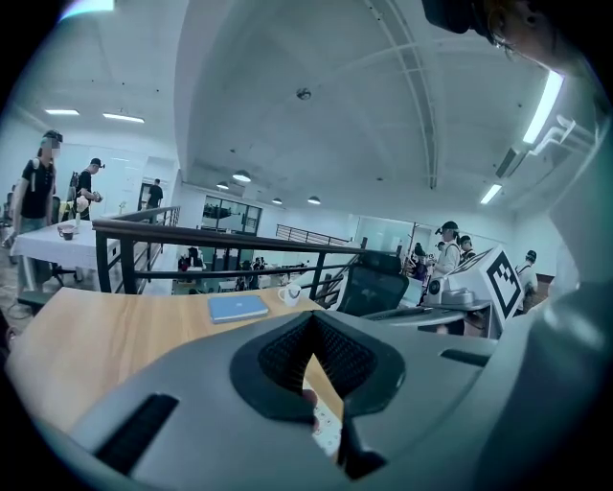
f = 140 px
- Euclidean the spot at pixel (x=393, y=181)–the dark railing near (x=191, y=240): 5.61 m
